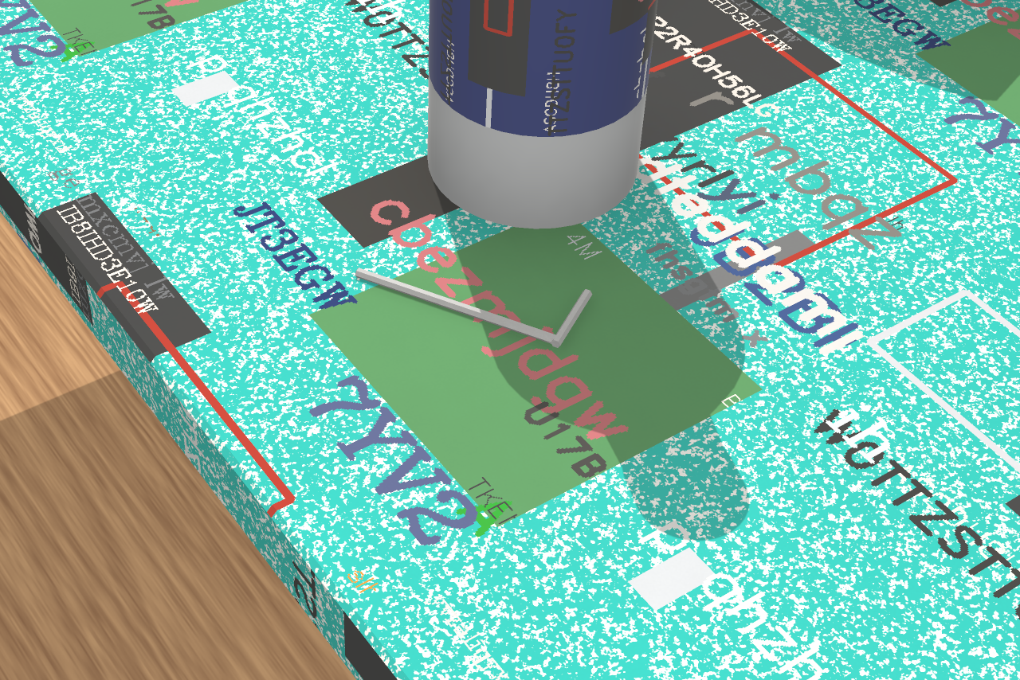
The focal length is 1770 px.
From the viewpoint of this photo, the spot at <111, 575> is 133.8 centimetres away.
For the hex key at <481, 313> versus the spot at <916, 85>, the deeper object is the spot at <916, 85>.
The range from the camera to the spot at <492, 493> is 52.4 centimetres.
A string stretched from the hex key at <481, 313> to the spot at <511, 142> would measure 5.9 centimetres.
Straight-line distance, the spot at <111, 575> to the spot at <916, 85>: 84.7 centimetres.
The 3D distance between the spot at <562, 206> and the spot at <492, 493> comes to 12.5 centimetres.
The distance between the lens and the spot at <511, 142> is 58.7 centimetres.
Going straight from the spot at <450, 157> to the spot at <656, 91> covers 10.5 centimetres.
